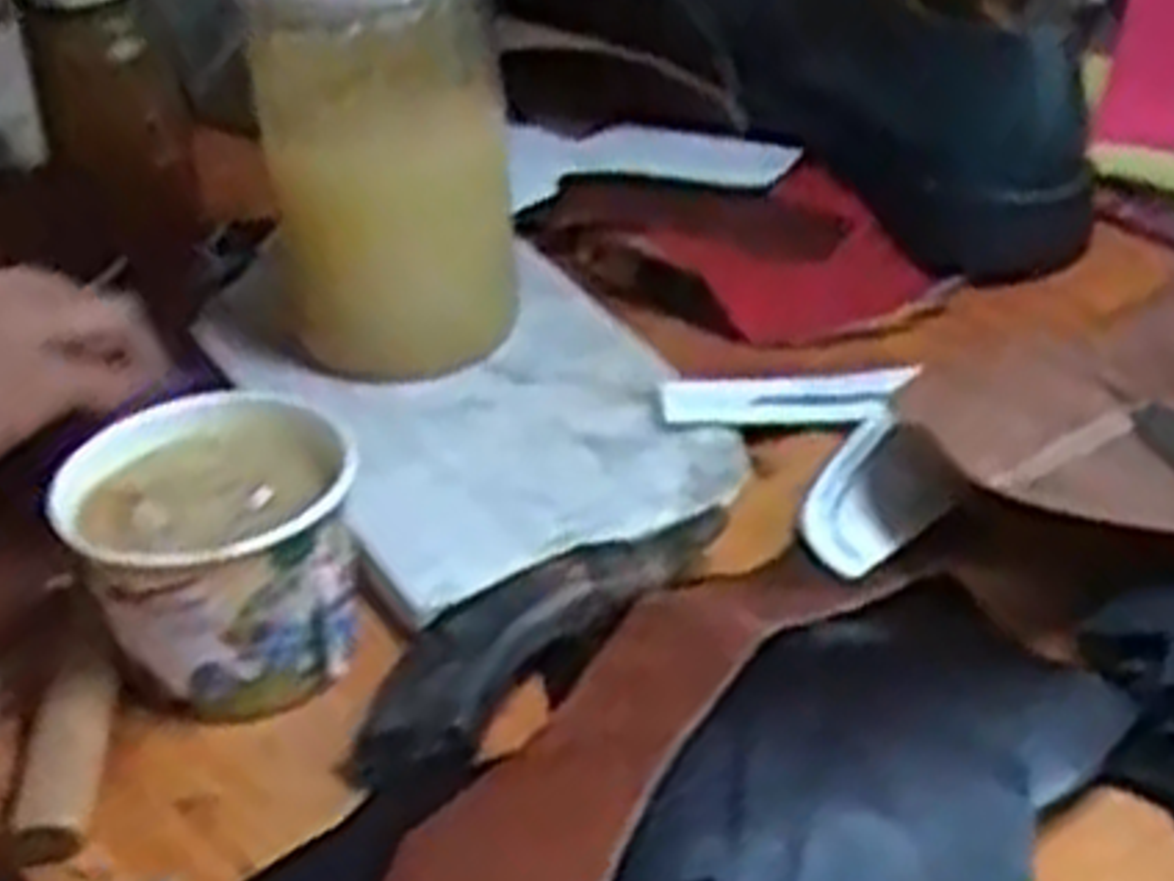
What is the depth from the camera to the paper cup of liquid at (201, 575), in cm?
67.1
